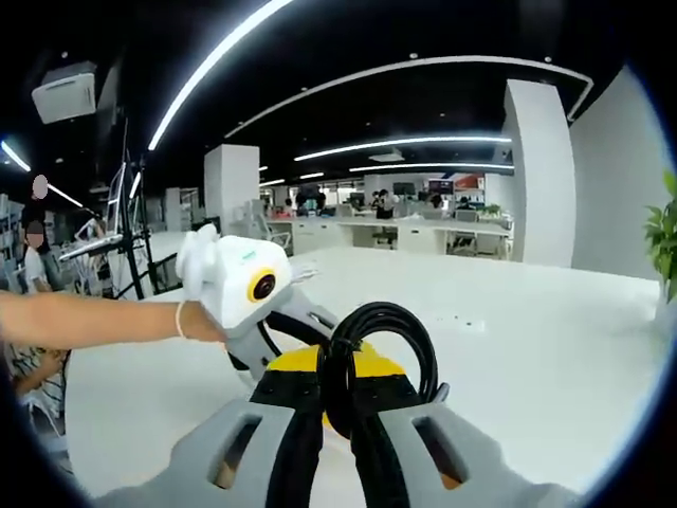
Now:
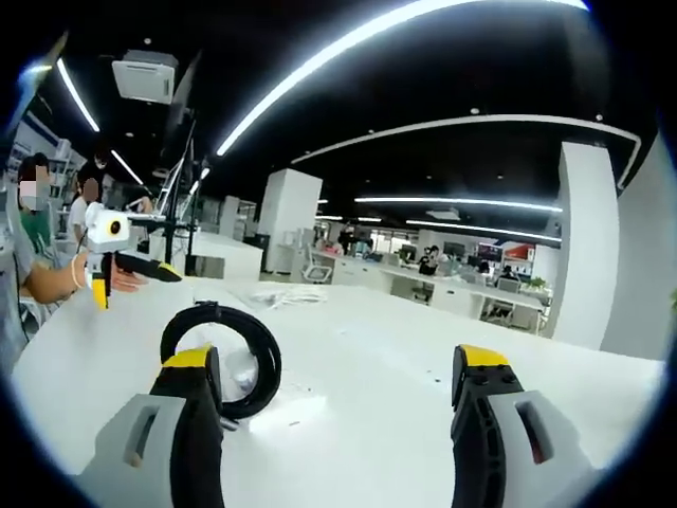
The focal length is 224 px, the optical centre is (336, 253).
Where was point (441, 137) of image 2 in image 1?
[378, 83]
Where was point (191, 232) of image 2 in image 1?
[147, 239]
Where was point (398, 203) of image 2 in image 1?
[339, 154]
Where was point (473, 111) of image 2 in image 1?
[412, 56]
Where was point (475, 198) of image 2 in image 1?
[418, 137]
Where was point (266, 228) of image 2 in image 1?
[213, 210]
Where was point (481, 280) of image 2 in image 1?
[439, 215]
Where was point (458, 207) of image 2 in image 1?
[401, 148]
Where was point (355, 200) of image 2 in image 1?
[295, 160]
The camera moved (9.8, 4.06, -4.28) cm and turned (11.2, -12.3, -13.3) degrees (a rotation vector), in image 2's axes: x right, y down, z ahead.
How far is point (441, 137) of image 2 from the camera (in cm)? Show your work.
In image 1: (378, 83)
Lens distortion: too large to triangulate
Depth by eye ~ 266.1 cm
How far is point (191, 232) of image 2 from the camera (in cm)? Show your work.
In image 1: (147, 239)
Lens distortion: too large to triangulate
Depth by eye ~ 150.2 cm
